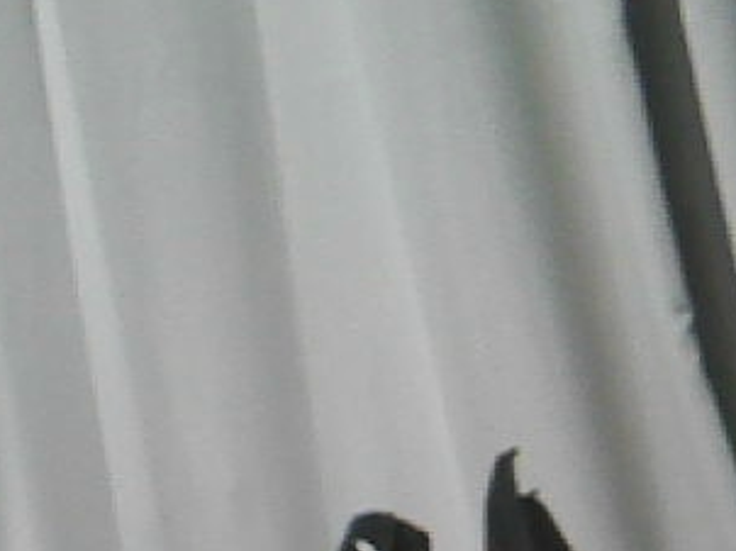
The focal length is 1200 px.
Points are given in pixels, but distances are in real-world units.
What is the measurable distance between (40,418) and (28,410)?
0.035 feet

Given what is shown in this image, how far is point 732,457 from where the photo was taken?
0.62 m

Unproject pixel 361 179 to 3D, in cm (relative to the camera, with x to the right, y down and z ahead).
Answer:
(-0.4, -5.8, 72.8)

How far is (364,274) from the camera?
74.4cm

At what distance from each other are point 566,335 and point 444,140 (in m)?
0.13

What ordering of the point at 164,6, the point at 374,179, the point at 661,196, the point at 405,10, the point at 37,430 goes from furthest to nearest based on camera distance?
1. the point at 37,430
2. the point at 164,6
3. the point at 374,179
4. the point at 405,10
5. the point at 661,196

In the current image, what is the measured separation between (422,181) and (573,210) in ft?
0.30

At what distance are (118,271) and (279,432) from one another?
0.16 metres

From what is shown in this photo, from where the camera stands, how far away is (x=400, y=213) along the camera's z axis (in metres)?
0.71

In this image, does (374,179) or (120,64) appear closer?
(374,179)

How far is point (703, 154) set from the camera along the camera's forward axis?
0.61 metres

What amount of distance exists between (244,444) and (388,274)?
174 millimetres

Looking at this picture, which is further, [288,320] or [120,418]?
[120,418]

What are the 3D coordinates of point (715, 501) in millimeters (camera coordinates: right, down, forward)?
(185, 120, 632)

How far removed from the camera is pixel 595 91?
24.37 inches

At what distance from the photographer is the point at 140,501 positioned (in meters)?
0.88

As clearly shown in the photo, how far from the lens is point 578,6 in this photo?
612mm

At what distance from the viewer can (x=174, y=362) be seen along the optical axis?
83.6 centimetres

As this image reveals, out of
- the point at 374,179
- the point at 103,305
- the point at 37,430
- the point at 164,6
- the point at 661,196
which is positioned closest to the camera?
the point at 661,196

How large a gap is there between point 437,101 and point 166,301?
260 mm

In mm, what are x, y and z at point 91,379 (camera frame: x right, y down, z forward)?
(-202, 76, 892)

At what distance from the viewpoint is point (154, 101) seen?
31.40 inches

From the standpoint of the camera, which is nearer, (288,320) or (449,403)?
(449,403)
